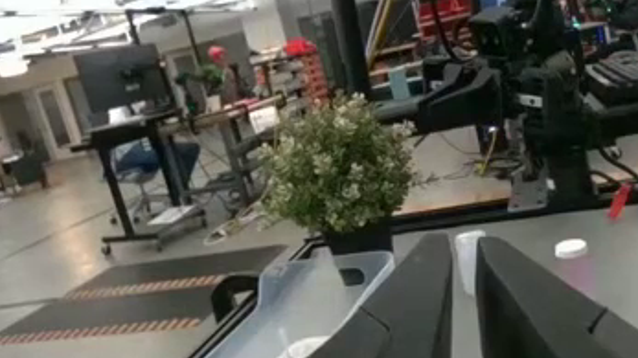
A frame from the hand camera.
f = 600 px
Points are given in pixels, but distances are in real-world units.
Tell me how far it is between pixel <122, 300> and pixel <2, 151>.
Approx. 2.79 m
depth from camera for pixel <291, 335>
Approx. 0.53 m
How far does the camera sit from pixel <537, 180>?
Approx. 0.66 m
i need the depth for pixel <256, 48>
Approx. 4.67 m
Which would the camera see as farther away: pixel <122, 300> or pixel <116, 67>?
Pixel <116, 67>
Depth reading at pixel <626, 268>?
Approx. 0.43 m
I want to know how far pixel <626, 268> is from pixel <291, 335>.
Approx. 0.28 m
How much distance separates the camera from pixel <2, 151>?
Approx. 5.26 m
